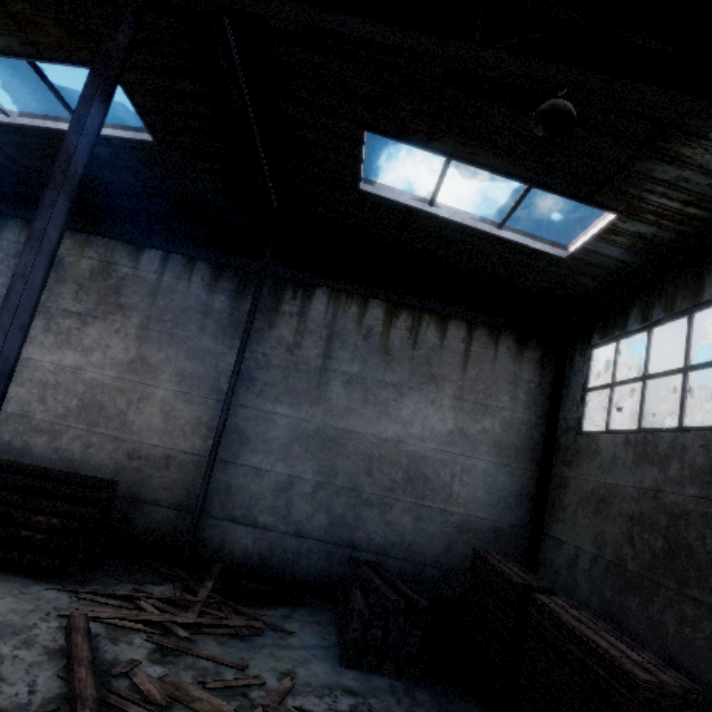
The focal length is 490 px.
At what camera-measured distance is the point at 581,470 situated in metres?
10.5

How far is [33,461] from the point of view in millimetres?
11738

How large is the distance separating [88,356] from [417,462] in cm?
843

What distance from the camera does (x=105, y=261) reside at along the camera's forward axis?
12.6 m

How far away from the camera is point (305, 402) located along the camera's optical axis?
12190mm

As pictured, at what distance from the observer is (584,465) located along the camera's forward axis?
34.1 feet

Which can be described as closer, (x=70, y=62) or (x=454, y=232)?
(x=70, y=62)

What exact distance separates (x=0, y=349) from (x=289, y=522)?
28.8 ft

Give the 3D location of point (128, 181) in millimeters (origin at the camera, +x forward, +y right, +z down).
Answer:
(11839, -5409, -4163)

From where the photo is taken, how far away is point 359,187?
9.88 metres

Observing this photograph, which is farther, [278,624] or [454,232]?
[454,232]

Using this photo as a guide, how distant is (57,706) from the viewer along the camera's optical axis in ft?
18.5

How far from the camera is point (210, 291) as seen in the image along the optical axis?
495 inches

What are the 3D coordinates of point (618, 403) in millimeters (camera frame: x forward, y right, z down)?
(30245, 16215, 2946)

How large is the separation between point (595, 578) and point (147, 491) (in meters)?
9.71

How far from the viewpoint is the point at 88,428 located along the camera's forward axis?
39.1 feet

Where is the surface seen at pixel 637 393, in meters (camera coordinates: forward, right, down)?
(30.40, 17.47, 2.29)

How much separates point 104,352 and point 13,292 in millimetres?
8872

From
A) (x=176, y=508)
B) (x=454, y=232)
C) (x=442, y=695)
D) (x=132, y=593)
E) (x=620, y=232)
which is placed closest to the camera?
(x=442, y=695)

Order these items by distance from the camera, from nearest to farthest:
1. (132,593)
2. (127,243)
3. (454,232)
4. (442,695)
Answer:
(442,695) < (132,593) < (454,232) < (127,243)

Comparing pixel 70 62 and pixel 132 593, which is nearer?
pixel 70 62

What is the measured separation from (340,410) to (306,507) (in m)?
2.42

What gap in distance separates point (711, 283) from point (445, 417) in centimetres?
628
